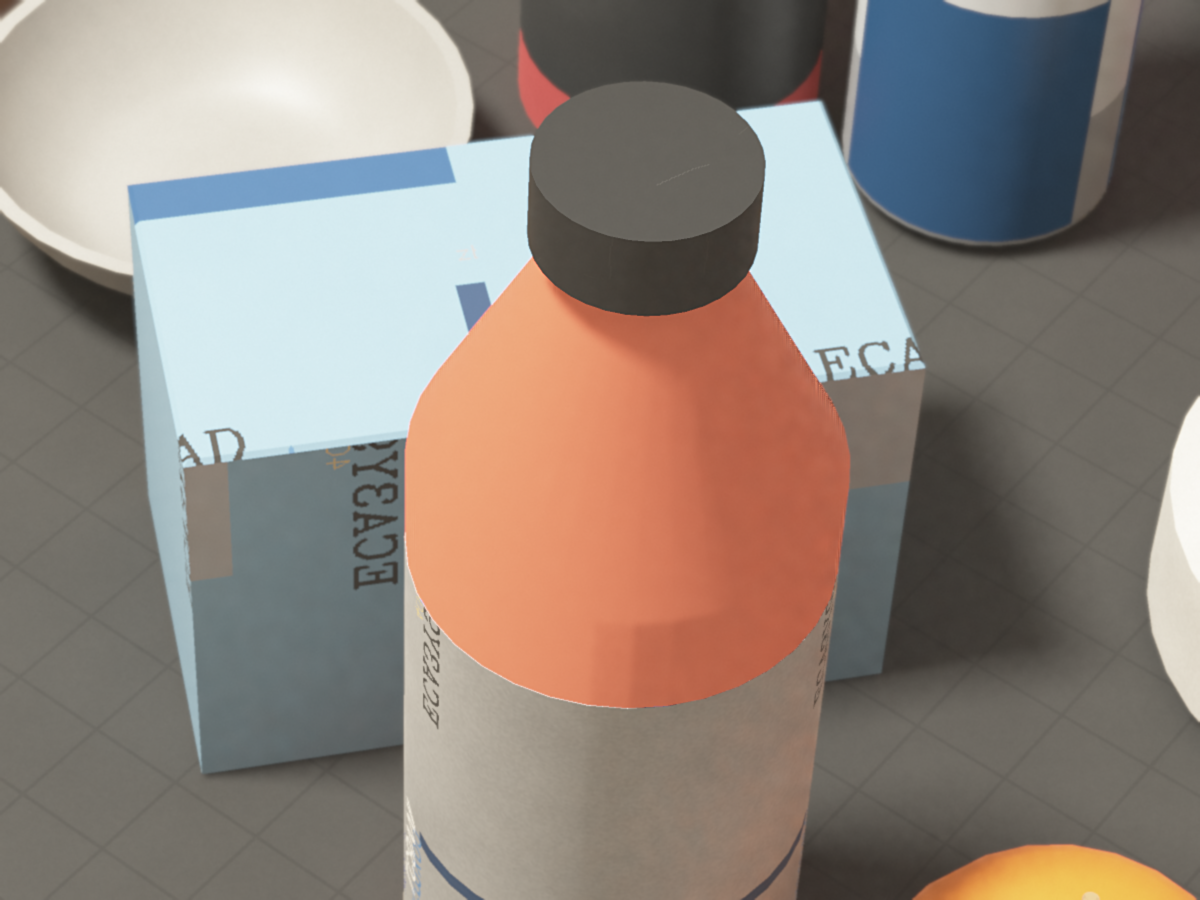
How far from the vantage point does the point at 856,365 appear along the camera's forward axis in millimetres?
593

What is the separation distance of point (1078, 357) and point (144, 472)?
0.176 meters

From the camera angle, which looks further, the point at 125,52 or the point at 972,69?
the point at 125,52

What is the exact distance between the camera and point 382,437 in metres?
0.579

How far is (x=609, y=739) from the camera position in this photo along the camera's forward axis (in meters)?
0.511

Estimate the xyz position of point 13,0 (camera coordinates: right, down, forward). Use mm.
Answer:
(-196, -150, 1254)

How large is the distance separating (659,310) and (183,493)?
13.3 centimetres

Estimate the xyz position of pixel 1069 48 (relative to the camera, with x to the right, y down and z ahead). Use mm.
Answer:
(86, -73, 686)

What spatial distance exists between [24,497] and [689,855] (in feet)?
0.613

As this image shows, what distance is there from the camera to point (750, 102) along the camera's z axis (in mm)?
723

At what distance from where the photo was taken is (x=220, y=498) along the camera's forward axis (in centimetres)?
58.1

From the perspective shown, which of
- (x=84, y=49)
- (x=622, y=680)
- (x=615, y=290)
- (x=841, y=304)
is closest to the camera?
(x=615, y=290)

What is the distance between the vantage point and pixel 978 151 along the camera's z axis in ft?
2.305

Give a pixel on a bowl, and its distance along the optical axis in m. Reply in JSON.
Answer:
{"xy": [203, 103], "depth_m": 0.738}

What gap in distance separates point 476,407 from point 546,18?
0.238 m

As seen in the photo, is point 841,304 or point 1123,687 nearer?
point 841,304

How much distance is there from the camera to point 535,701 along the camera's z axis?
508mm

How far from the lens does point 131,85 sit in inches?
28.95
